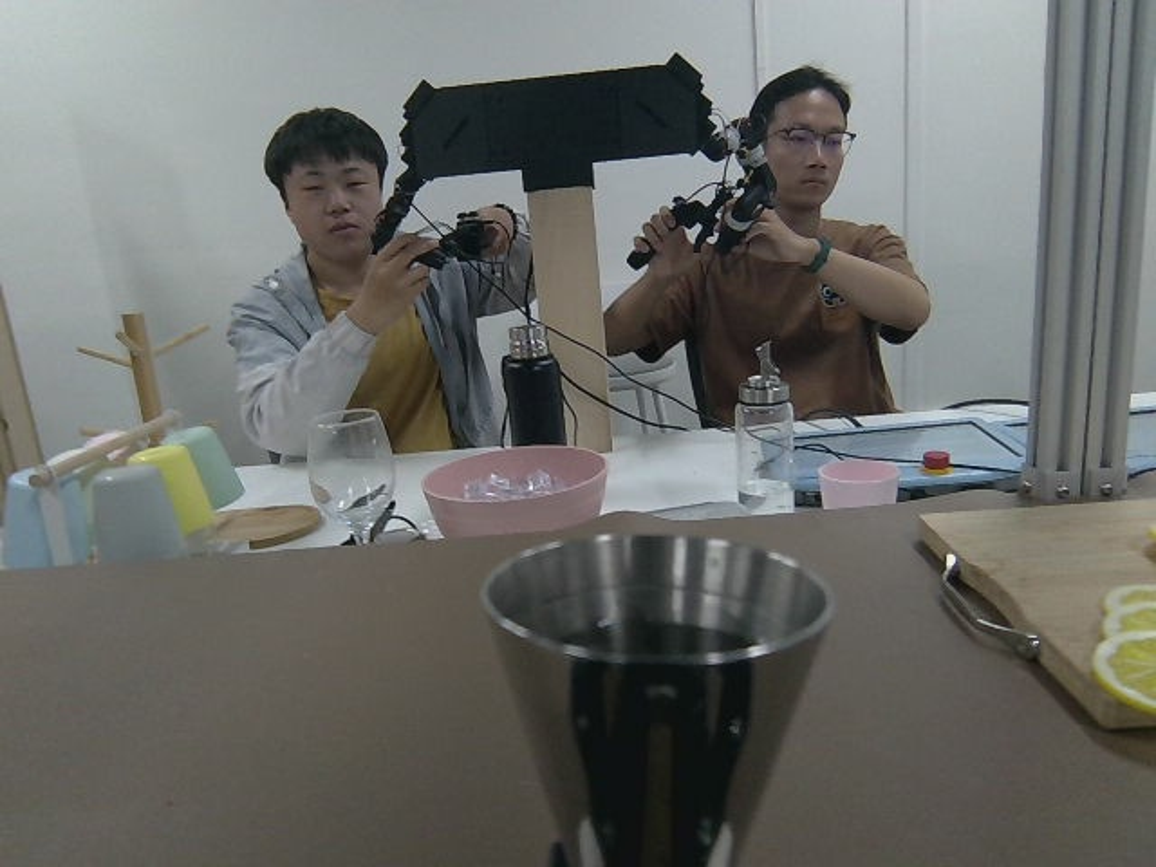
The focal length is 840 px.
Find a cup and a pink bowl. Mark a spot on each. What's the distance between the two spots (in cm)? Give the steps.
Cup: at (853, 483), depth ≈ 79.6 cm
Pink bowl: at (499, 515), depth ≈ 78.6 cm
Gap in the image plane ≈ 33.6 cm
Depth gap = 79.6 − 78.6 = 1.0 cm
Distance = √(gap in the image plane² + depth gap²) = √(33.6² + 1.0²) = 33.6 cm
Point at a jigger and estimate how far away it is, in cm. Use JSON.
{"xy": [627, 754], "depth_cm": 16.5}
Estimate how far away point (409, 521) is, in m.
1.049
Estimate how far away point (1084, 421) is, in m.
0.615
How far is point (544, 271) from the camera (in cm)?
122.4
